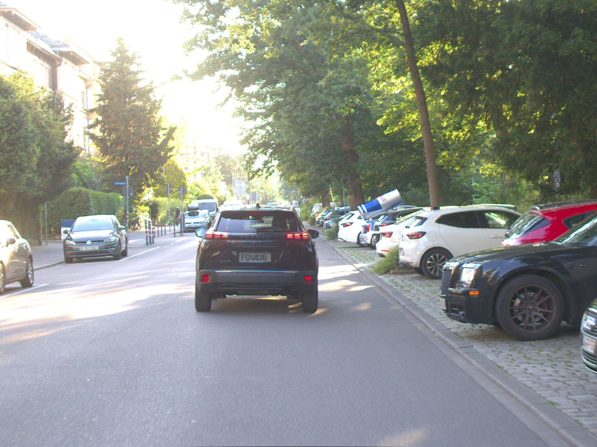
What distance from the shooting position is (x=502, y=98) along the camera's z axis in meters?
28.1

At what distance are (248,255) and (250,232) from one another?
1.51ft

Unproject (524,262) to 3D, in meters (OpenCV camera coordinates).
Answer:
(2.42, 0.41, 13.71)

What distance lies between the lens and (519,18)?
28.1 metres

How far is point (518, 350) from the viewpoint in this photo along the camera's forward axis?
1289 centimetres

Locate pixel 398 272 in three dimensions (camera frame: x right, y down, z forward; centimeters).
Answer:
(222, 108, 2824)

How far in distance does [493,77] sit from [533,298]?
49.9 ft

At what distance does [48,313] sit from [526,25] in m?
12.6

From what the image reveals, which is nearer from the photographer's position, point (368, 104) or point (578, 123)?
point (578, 123)

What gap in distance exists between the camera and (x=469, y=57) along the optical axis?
28.5 metres

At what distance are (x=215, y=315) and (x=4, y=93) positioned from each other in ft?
90.7

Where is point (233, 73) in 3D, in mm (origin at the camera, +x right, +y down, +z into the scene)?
(-2952, -6750, 57766)

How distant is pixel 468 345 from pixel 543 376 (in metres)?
2.62

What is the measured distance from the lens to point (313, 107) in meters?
59.1

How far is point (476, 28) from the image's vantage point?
1128 inches

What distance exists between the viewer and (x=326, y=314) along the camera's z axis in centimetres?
1760

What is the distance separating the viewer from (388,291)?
22.4 meters

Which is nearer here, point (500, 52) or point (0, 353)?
point (0, 353)

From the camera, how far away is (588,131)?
27396 mm

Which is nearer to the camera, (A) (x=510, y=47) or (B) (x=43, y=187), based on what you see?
(A) (x=510, y=47)

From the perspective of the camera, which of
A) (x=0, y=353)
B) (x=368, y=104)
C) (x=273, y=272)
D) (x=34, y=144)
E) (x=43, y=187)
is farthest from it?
(x=368, y=104)

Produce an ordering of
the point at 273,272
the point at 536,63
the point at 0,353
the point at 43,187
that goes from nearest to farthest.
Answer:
the point at 0,353
the point at 273,272
the point at 536,63
the point at 43,187

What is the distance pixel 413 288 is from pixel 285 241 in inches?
235
